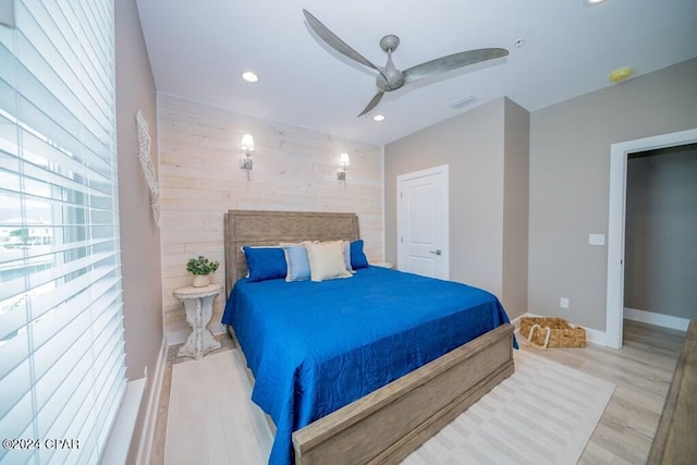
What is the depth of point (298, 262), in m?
2.662
